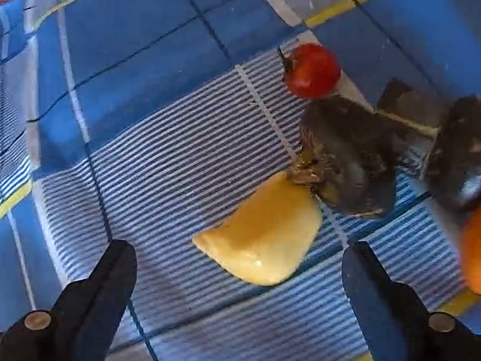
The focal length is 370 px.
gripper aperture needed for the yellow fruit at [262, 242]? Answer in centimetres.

roughly 4.2 cm

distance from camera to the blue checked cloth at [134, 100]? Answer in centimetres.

Close to 20.2 cm.

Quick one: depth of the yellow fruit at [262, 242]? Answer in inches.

Close to 5.0 in.

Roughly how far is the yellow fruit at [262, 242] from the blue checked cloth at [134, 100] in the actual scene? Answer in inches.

That's roughly 4.6 in.

